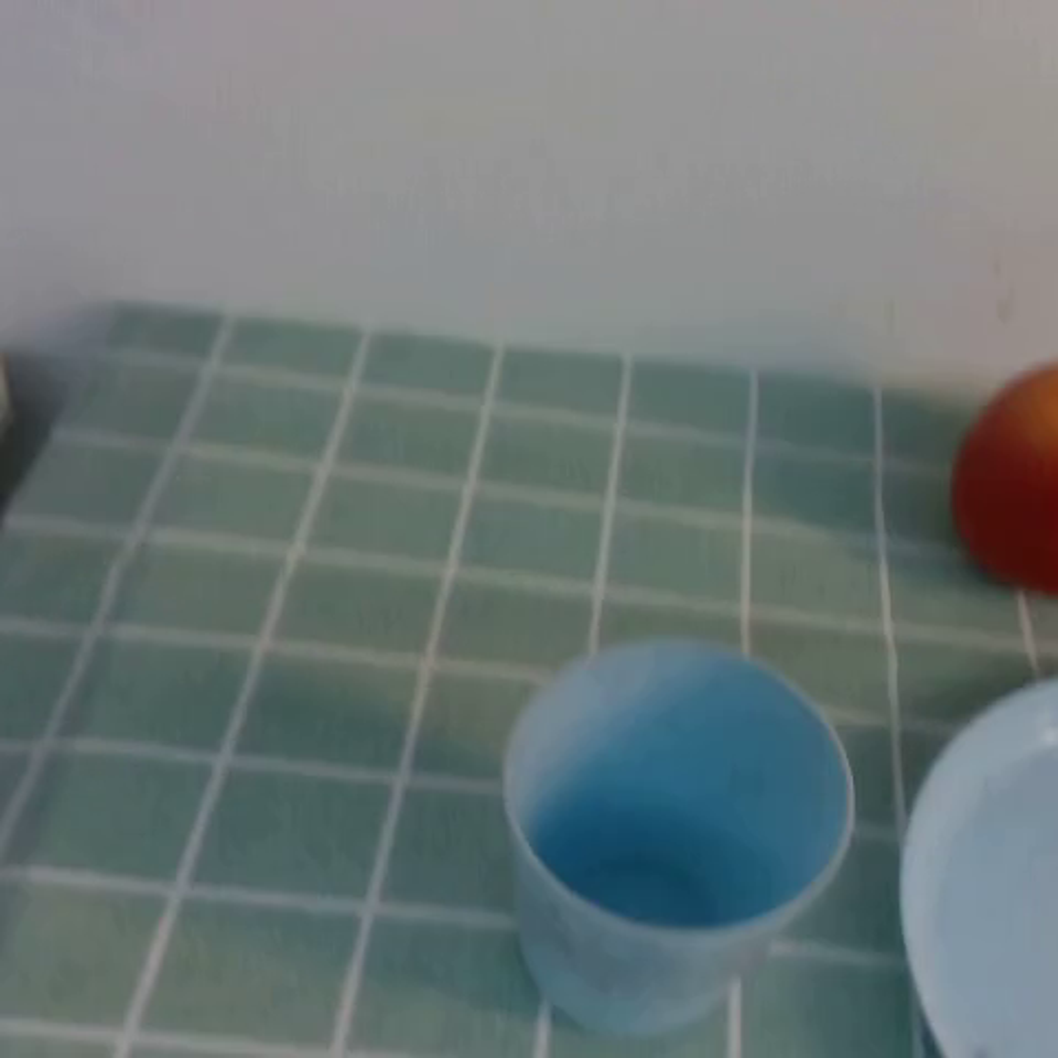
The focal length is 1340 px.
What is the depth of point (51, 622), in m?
0.402
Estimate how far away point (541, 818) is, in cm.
33.2
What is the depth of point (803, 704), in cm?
31.2
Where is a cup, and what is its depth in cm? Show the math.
Pixel: (679, 827)
Edges: (661, 639), (701, 1014)
Size in pixels = sqrt((701 - 661)^2 + (1014 - 639)^2) = 377 px
Real size ≈ 9.2 cm
Depth = focal length * real size / size in pixels = 1340 * 9.2 / 377 = 32.7 cm
